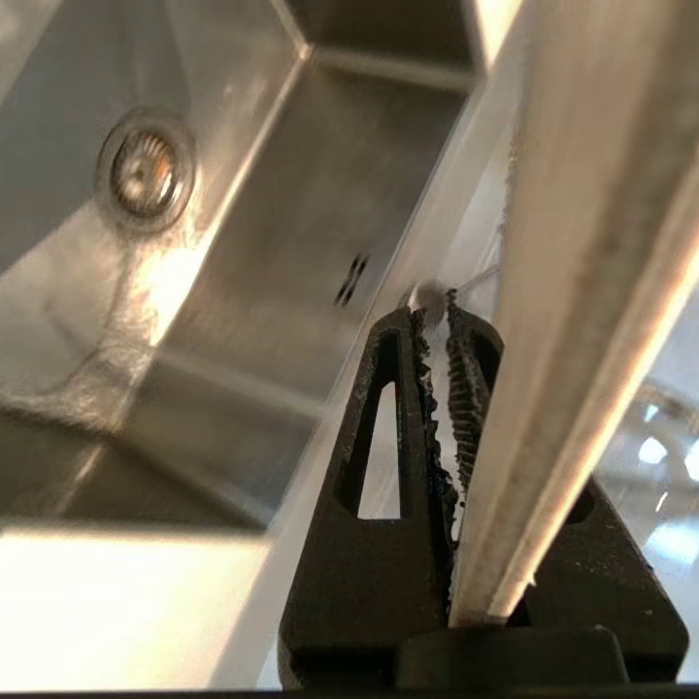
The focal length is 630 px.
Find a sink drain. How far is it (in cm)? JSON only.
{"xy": [145, 171], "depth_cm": 56.6}
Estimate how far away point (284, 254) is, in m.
0.642
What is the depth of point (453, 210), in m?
0.669
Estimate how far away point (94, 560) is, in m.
0.356
